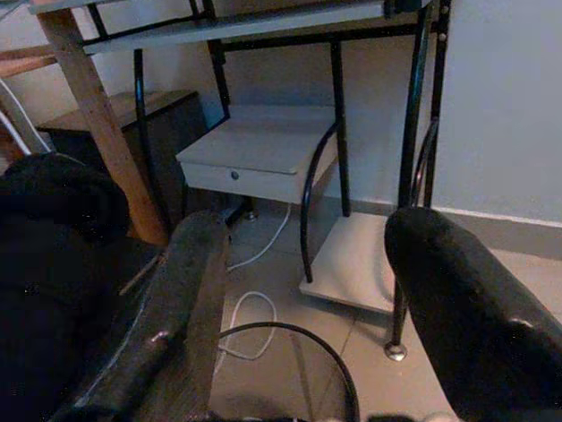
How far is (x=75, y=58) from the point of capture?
0.651m

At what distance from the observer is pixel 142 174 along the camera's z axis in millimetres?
865

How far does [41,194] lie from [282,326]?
13.46 inches

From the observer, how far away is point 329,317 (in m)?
0.847

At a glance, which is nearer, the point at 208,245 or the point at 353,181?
the point at 208,245

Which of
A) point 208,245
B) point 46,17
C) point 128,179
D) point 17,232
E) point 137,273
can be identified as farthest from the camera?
point 128,179

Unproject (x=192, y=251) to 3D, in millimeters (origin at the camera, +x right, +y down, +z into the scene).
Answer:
(-18, 8, 74)

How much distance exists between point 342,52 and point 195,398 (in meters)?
0.846

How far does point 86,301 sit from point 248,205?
840 mm

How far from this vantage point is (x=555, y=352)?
0.054 m

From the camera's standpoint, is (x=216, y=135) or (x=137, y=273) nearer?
(x=137, y=273)

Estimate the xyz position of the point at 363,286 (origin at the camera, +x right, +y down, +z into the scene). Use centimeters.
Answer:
(18.7, 17.0, 82.5)

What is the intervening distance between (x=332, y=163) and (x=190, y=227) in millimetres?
903

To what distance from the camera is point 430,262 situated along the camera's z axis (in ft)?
0.254

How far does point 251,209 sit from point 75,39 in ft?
2.181

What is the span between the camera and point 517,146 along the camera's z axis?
78.3cm

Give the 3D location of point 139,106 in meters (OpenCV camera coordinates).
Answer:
(-0.295, -0.218, 0.752)

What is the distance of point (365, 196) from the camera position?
1.016 m

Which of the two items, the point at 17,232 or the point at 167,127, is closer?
the point at 17,232

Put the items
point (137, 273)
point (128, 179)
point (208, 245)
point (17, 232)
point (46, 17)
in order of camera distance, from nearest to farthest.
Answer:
point (208, 245) < point (17, 232) < point (137, 273) < point (46, 17) < point (128, 179)

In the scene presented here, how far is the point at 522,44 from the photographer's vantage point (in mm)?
676

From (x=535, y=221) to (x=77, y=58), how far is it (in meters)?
1.040

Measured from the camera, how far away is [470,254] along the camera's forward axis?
0.232ft
